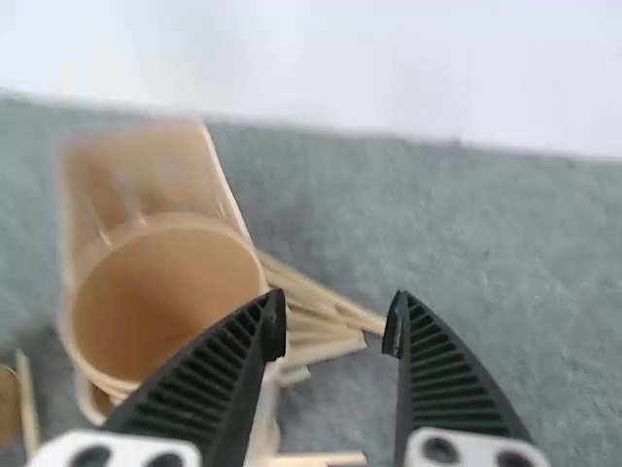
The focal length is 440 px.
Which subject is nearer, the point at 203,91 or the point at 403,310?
the point at 403,310

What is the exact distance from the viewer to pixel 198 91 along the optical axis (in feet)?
1.618

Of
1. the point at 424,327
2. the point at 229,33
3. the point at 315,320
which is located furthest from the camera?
the point at 229,33

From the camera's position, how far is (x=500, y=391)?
0.301ft

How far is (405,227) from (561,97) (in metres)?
0.221

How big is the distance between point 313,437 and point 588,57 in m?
0.422

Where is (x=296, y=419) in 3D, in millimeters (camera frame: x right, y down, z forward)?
(-7, 130, 307)

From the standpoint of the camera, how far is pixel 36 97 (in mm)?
516

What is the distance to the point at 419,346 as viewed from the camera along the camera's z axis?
10.7cm

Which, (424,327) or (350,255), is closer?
(424,327)

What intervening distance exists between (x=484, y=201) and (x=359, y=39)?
202 mm

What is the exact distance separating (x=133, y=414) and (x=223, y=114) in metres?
0.463

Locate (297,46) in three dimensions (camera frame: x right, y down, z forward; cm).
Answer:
(-0.9, -18.5, 44.4)

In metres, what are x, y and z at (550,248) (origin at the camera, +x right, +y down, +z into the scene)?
(0.223, 0.016, 0.407)

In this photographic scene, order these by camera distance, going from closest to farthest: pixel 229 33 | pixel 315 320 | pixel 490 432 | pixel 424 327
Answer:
pixel 490 432 → pixel 424 327 → pixel 315 320 → pixel 229 33

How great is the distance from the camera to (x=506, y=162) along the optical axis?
0.475 m

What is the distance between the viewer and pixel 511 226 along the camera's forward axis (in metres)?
0.422

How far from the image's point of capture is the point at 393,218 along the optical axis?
1.383ft

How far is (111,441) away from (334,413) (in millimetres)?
259

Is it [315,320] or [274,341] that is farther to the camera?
[315,320]

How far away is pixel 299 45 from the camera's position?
1.453 feet

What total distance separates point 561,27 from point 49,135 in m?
0.521

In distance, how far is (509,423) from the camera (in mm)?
83
